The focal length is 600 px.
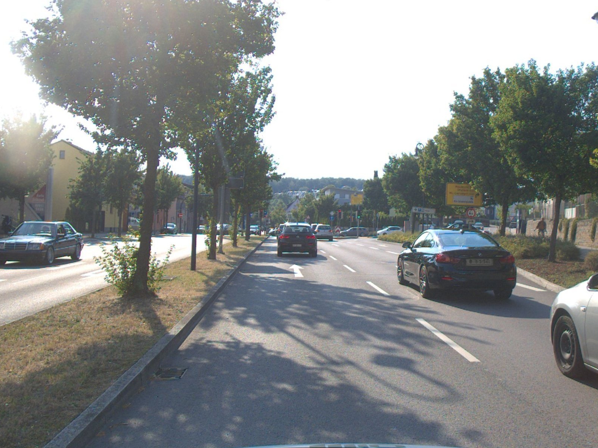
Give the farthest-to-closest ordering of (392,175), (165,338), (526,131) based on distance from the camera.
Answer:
(392,175)
(526,131)
(165,338)

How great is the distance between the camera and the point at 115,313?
9089 millimetres

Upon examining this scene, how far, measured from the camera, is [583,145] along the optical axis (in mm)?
19716

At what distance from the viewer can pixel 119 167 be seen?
5527 centimetres

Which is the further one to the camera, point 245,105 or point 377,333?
point 245,105

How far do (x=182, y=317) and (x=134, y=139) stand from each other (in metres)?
3.36

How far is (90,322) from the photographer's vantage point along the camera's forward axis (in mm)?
8280

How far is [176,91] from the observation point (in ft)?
31.5

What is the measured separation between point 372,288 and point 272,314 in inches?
178

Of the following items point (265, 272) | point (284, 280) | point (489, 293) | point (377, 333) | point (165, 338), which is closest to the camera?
point (165, 338)

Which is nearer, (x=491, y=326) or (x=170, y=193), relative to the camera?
(x=491, y=326)

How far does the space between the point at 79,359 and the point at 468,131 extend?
27.4m

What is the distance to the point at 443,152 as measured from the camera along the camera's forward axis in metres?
32.4

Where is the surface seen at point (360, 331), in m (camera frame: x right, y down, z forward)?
(0.87, 1.46, 8.58)

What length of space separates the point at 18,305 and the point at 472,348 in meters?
7.81

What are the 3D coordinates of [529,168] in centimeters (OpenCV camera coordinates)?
(799, -183, 2062)

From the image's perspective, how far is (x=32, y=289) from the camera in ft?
43.4

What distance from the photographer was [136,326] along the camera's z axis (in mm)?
7956

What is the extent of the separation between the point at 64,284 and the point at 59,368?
29.8 ft

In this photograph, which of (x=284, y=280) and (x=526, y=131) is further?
(x=526, y=131)

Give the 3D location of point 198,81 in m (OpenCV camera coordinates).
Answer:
(-1.47, -1.99, 8.92)

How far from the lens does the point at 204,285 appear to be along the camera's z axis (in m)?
13.4

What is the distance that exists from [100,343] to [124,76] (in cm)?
369
